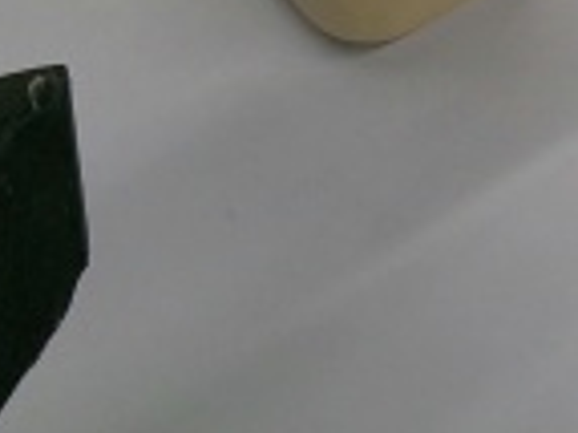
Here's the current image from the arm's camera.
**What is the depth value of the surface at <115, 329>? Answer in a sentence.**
The camera is separated from the surface at <115, 329> by 0.217 metres.

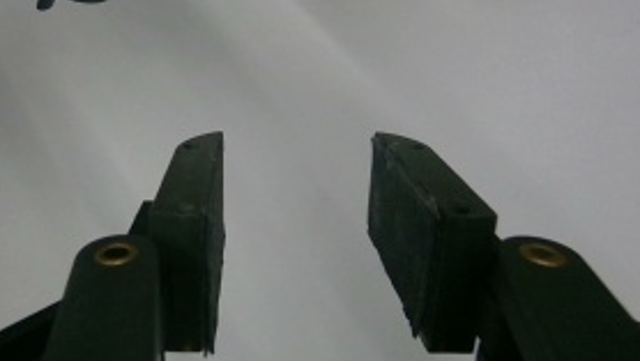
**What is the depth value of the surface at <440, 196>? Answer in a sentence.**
The camera is separated from the surface at <440, 196> by 0.080 metres.

